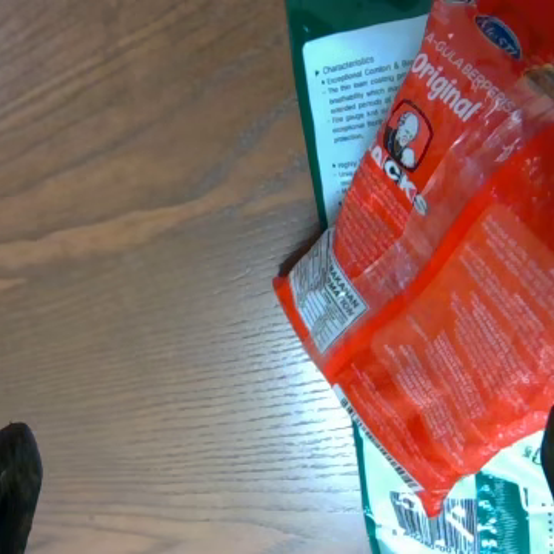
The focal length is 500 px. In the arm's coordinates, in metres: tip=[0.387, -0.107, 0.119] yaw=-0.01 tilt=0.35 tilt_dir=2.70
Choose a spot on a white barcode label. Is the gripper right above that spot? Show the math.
White barcode label: pixel (330, 300)
Where the gripper would land: (348, 325)
Gap right in the image ≈ -0.008 m
Gap up in the image ≈ 0.005 m
Image right, in the arm's axes = (cos(yaw), sin(yaw)) = (cos(-0.01), sin(-0.01)) = (1.000, -0.010)
Image up, in the arm's axes = (-sin(yaw), cos(yaw)) = (0.010, 1.000)
Move = gap right · image right + gap up · image up = -0.008 · (1.000, -0.010) + 0.005 · (0.010, 1.000) = (-0.008, 0.005) m
New position = tip + move = (0.387, -0.107) + (-0.008, 0.005) = (0.379, -0.102) m
Distance to move = √((-0.008)² + 0.005²) = 0.009 m
Lined up (within 0.02 m)? 0.009 < 0.02, so yes
